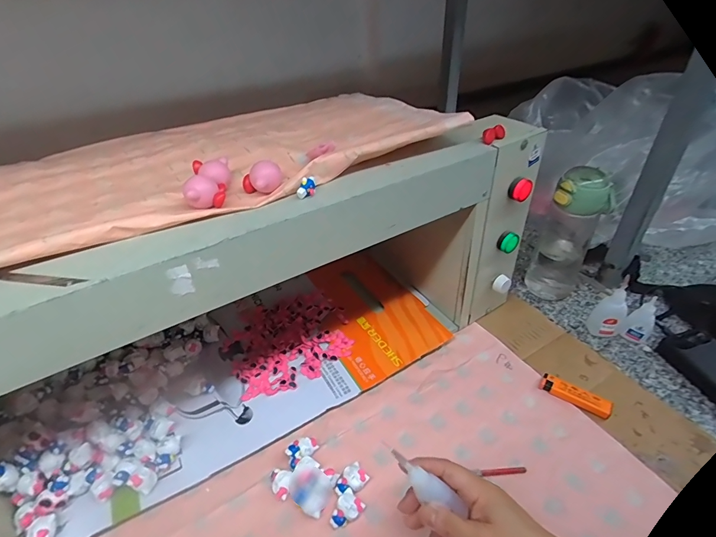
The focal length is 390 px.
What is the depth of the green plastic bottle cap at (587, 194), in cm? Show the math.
Edges: (552, 197), (615, 197)
Physical span ≈ 9.0 cm
Apparent span = 615 − 552 = 63 px
Distance from the camera = focal length × physical span / apparent span = 390 × 9.0 / 63 = 55.7 cm
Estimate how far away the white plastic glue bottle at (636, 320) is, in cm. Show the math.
Edges: (655, 296), (630, 341)
Physical span ≈ 7.4 cm
Apparent span = √((655 − 630)² + (341 − 296)²) = 51 px
Distance from the camera = focal length × physical span / apparent span = 390 × 7.4 / 51 = 56.6 cm
